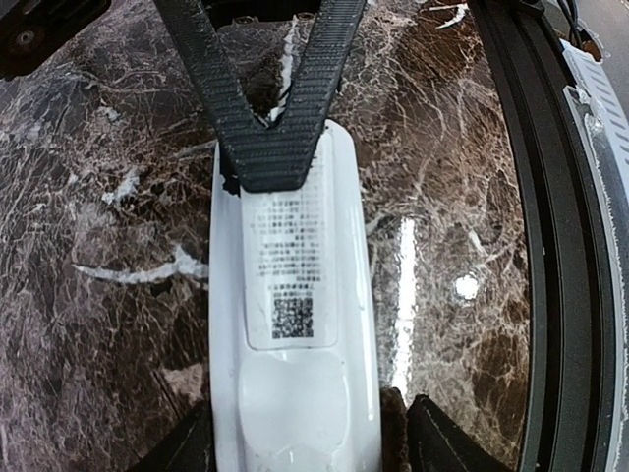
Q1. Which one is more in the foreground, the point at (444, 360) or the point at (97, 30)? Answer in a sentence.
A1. Between the point at (444, 360) and the point at (97, 30), the lens is nearest to the point at (444, 360).

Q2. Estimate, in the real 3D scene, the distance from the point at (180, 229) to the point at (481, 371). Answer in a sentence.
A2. Taking depth into account, the point at (180, 229) and the point at (481, 371) are 5 inches apart.

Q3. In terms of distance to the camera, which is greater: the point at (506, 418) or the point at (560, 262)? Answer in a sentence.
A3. Of the point at (506, 418) and the point at (560, 262), the more distant from the viewpoint is the point at (560, 262).

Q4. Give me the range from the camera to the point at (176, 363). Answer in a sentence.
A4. The z-distance from the camera to the point at (176, 363) is 4 inches.

